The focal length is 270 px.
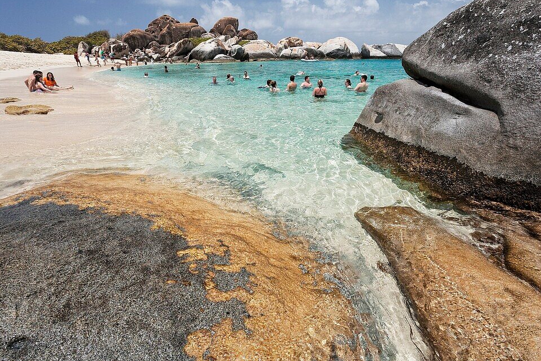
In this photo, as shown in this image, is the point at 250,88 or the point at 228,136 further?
the point at 250,88

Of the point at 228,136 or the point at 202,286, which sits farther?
the point at 228,136

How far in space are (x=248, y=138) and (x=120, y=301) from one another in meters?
6.08

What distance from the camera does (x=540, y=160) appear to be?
11.1 ft

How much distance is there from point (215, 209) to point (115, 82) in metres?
20.6

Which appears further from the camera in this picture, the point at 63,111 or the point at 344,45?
the point at 344,45

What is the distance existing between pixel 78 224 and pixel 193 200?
1576 millimetres

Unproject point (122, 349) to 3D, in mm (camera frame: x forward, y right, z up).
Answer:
(1689, -897, -1026)

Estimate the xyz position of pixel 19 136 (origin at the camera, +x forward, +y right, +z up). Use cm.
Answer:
(676, -610, 110)

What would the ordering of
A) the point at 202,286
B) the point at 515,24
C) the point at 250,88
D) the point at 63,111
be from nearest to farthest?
the point at 202,286 < the point at 515,24 < the point at 63,111 < the point at 250,88

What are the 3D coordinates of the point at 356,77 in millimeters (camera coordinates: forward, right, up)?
(23931, 8062, 9576)

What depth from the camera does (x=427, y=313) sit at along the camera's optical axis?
2375 millimetres

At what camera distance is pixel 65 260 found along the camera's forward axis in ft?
7.34

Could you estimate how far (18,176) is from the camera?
4.72 metres

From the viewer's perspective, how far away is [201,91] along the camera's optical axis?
1631cm

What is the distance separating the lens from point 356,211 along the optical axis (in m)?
4.20

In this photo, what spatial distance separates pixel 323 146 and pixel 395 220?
11.5 ft

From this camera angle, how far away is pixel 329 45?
52416mm

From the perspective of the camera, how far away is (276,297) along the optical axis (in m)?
2.26

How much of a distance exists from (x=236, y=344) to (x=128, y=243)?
1418 mm

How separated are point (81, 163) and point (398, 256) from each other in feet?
19.5

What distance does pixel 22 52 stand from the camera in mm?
36867

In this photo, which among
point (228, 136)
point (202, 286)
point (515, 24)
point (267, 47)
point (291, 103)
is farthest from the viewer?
point (267, 47)
